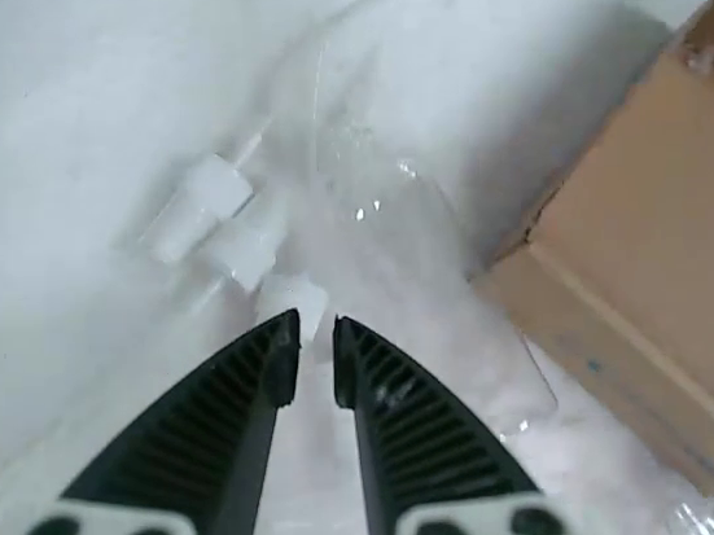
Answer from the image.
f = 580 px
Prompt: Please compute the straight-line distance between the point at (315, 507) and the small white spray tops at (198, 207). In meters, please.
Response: 0.122 m

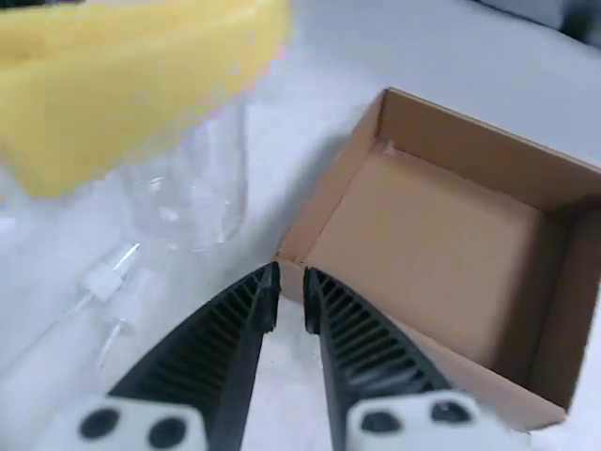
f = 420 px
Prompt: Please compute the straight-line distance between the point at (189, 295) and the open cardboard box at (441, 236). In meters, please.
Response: 0.181 m

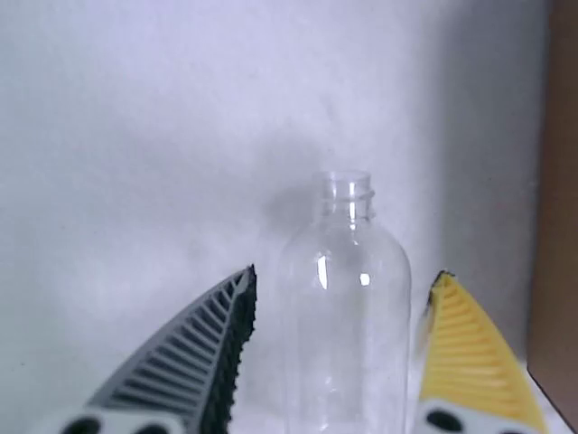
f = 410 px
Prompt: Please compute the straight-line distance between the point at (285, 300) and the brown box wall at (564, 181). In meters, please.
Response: 0.104 m

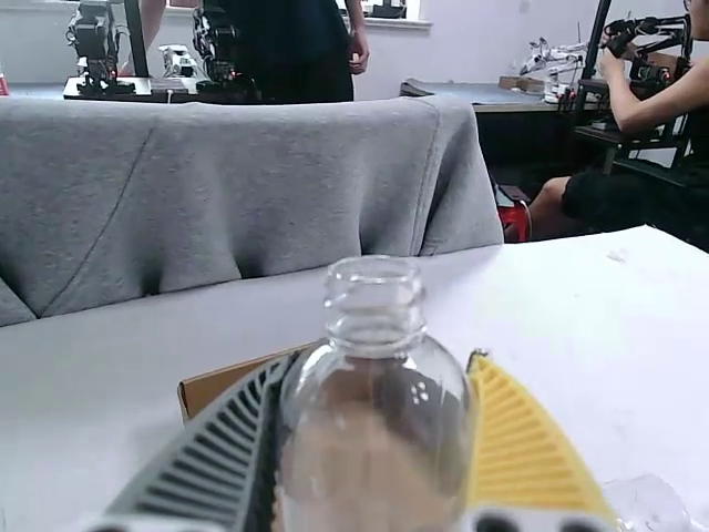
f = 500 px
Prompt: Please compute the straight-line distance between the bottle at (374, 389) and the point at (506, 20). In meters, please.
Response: 2.116 m

